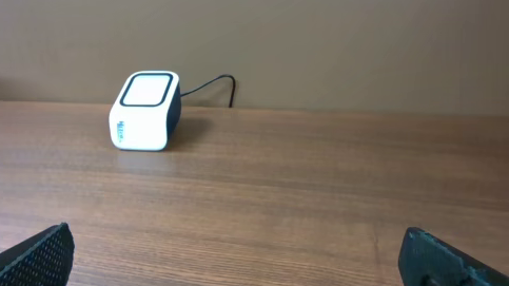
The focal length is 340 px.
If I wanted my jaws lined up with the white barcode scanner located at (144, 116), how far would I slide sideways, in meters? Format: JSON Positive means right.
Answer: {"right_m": -0.134}
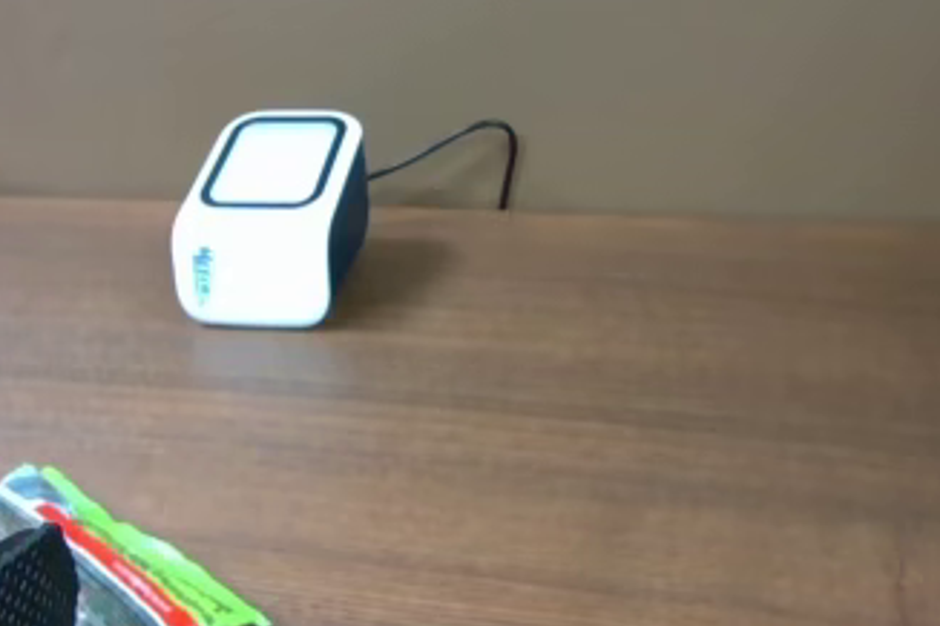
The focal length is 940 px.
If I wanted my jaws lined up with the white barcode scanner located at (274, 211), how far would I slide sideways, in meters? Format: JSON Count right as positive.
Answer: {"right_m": -0.137}
